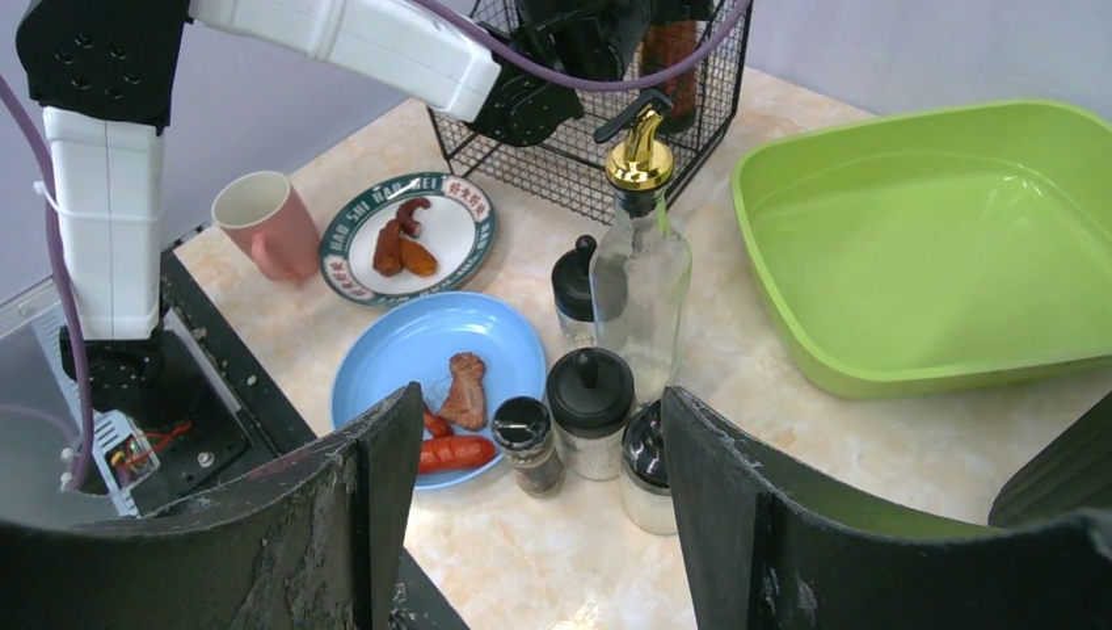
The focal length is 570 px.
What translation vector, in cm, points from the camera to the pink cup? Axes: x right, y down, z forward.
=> -31.7, -11.0, 60.2
